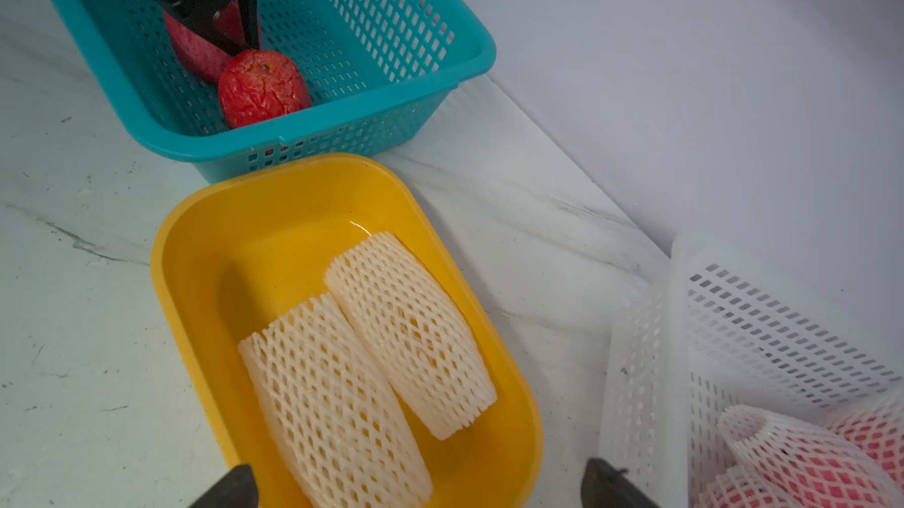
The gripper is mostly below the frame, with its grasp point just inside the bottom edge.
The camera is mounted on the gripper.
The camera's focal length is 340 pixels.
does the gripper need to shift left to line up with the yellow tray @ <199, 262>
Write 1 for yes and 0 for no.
1
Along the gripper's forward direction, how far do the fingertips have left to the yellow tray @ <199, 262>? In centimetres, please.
14.2 centimeters
